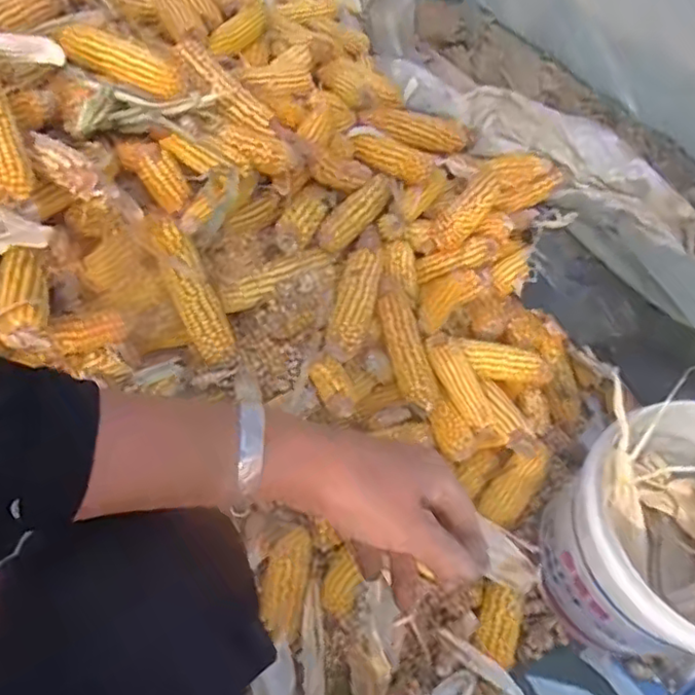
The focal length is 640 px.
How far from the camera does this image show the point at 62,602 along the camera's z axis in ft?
1.25

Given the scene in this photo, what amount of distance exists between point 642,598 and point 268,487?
1.736 ft

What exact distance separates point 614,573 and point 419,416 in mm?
289

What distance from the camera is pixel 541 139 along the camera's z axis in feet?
3.75

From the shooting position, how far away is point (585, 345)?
978 mm

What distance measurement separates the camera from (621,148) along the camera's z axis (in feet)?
3.66

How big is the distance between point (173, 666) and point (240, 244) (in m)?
0.56

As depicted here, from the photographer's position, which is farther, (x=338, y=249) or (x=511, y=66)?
(x=511, y=66)

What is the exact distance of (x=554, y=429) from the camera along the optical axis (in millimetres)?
966

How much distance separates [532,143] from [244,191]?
0.56m

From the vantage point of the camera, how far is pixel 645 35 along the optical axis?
1.40 metres

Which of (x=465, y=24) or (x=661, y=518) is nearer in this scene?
(x=661, y=518)

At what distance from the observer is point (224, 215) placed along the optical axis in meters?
0.80

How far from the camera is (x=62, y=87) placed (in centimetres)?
73.0

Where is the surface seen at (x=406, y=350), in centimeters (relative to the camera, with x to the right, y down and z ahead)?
(7.8, 0.3, 85.4)

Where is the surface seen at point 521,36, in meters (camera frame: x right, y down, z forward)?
(0.412, -0.736, 1.526)

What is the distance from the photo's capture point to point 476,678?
0.76 m

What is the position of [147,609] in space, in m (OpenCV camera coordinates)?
(-0.125, 0.163, 0.403)

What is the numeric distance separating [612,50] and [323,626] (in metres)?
1.36

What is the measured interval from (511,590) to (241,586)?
49.3 cm

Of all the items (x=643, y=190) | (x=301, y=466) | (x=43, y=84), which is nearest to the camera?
(x=301, y=466)

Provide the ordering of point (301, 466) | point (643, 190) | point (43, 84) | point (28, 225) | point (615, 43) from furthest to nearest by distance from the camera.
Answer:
point (615, 43) → point (643, 190) → point (43, 84) → point (28, 225) → point (301, 466)

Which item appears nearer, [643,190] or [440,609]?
[440,609]
